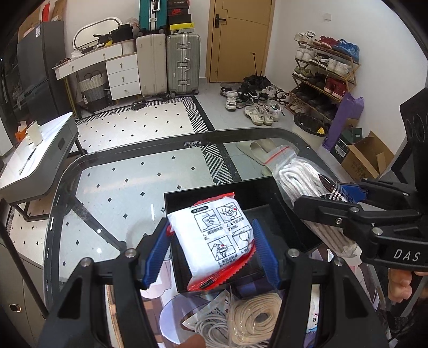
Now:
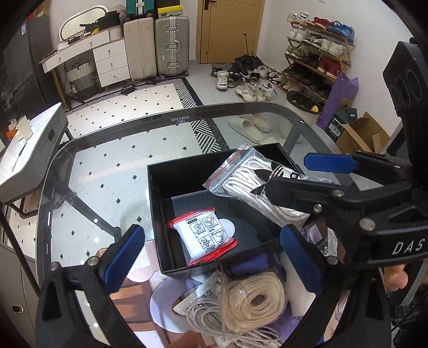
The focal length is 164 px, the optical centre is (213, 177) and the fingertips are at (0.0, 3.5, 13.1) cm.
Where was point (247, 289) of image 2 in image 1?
[252, 307]
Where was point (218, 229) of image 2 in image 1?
[233, 247]
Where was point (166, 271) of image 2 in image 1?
[182, 285]
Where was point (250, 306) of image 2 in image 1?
[254, 322]
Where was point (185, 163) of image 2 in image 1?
[199, 192]
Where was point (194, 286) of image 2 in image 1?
[203, 304]
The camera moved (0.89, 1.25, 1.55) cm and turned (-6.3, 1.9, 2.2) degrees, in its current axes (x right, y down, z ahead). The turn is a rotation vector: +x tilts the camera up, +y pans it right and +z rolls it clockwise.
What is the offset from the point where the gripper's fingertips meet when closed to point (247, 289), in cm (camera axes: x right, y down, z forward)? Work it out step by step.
Match in image 1: (252, 307)
Lens distortion: too large to triangulate
Estimated depth ≈ 13.3 cm
Right of the camera ≈ 3.4 cm
Down from the camera ≈ 11.1 cm
Offset = (right, down, depth) − fingertips = (3.4, 11.1, 13.3) − (0.0, 3.5, 13.1) = (3.4, 7.6, 0.2) cm
Between the fingers? no
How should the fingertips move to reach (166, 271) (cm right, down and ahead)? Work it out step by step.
Match in image 1: (182, 285)
Lens distortion: too large to triangulate
Estimated depth ≈ 11.5 cm
Right of the camera ≈ -3.8 cm
Down from the camera ≈ 7.6 cm
Offset = (right, down, depth) − fingertips = (-3.8, 7.6, 11.5) − (0.0, 3.5, 13.1) = (-3.8, 4.1, -1.6) cm
Between the fingers? no
